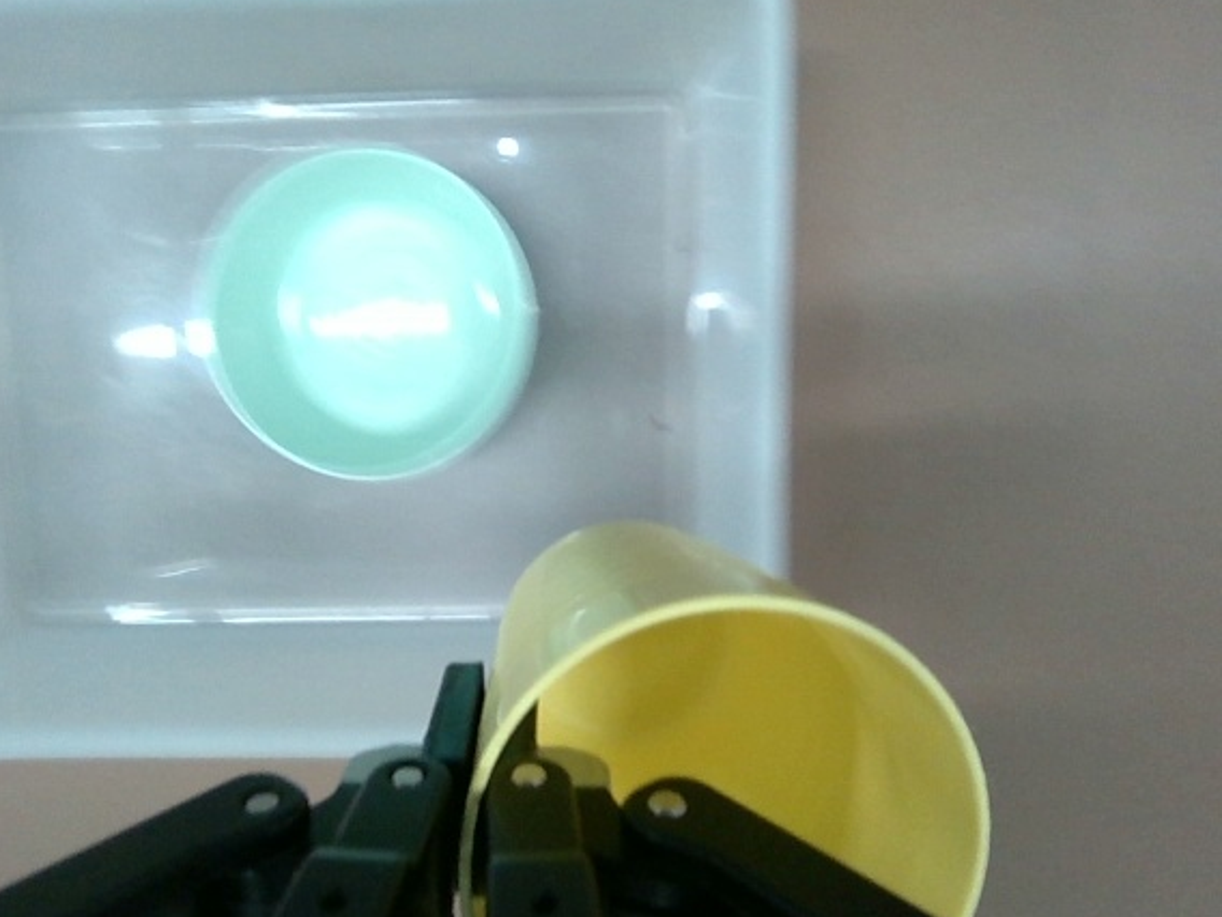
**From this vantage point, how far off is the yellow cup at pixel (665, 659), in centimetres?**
20.3 cm.

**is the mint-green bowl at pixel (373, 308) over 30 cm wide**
Nope.

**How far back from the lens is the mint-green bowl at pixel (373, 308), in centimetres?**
34.8 cm.

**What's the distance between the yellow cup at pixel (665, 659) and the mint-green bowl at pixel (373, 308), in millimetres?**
206 mm.

